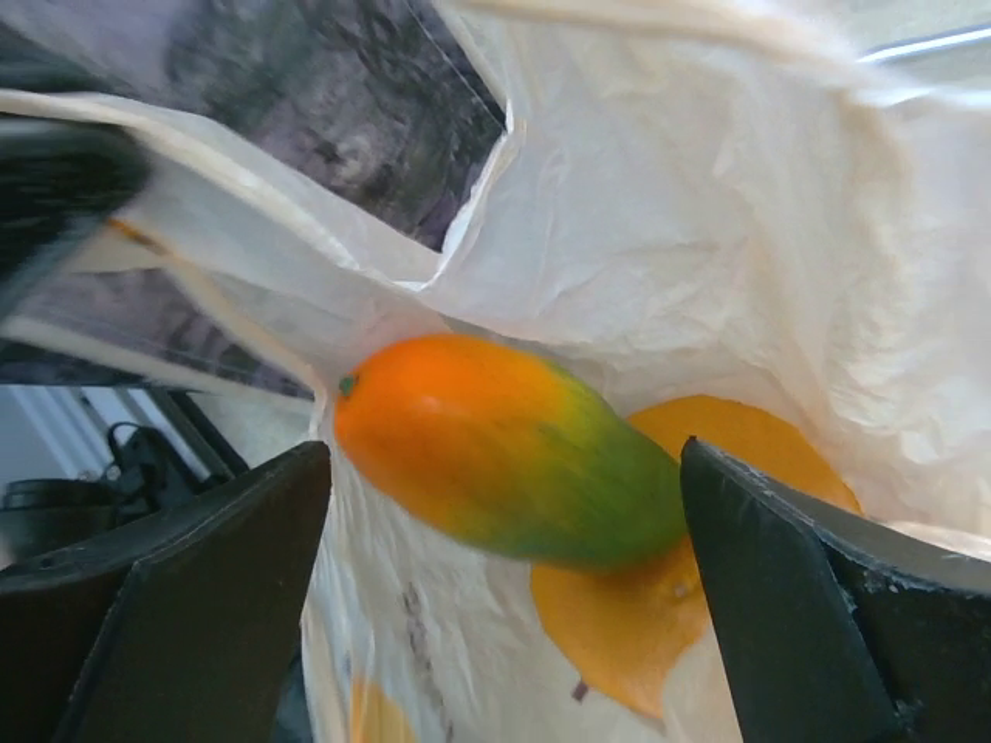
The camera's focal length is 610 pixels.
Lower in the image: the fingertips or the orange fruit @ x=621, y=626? The orange fruit @ x=621, y=626.
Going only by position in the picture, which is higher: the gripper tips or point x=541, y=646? The gripper tips.
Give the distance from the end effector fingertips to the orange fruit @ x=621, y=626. About 10.1 centimetres.
